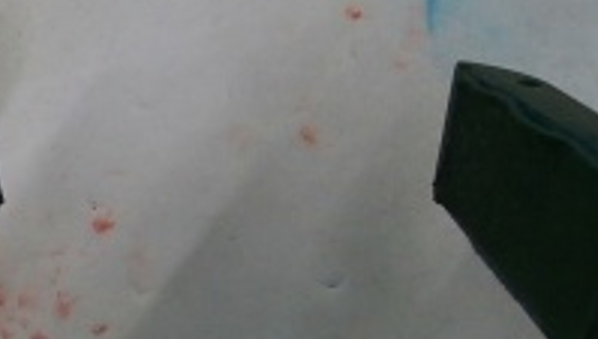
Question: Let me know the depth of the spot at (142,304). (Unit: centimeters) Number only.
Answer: 12.4

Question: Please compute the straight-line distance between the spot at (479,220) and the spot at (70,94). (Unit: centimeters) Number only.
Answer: 9.2

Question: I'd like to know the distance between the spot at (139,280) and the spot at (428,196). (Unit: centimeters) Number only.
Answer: 5.7

